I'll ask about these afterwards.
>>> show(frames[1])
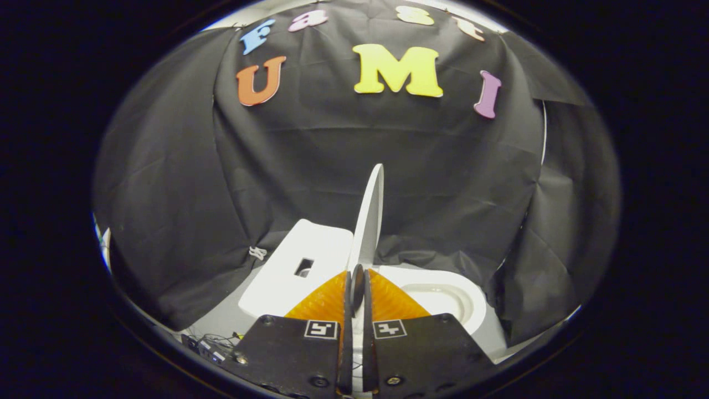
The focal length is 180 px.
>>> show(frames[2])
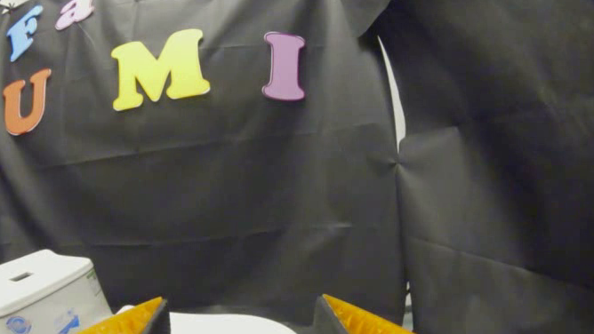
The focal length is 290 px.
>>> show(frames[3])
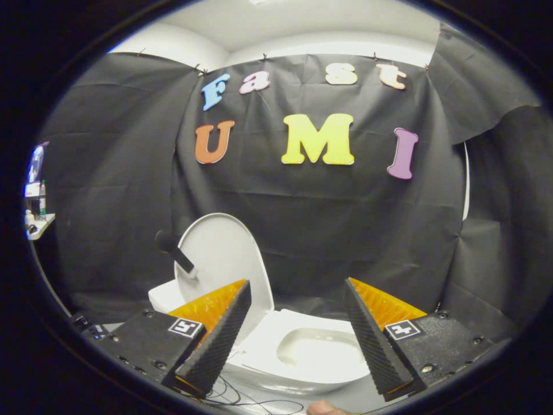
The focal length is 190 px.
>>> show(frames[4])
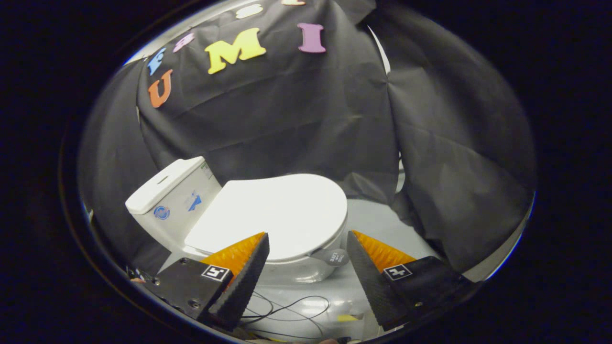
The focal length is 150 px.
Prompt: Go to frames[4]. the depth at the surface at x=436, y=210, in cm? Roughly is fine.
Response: 50

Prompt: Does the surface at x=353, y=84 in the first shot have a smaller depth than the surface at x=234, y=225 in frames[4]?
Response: No

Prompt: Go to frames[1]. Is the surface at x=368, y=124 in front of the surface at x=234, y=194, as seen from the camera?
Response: Yes

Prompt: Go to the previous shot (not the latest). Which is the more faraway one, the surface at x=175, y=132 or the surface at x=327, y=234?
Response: surface at x=175, y=132

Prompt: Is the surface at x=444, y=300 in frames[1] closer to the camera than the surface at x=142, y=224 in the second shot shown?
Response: Yes

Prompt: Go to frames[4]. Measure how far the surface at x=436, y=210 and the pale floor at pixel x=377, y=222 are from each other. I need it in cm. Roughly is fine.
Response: 41

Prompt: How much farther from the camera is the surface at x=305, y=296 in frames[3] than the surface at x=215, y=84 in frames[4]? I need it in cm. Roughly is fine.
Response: 44

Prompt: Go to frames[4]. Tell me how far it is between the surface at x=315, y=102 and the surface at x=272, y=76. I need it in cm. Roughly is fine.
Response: 33

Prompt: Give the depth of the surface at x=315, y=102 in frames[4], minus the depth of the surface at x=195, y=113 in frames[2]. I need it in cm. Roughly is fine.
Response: -16

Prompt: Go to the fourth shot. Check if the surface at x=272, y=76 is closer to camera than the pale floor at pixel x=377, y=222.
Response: Yes

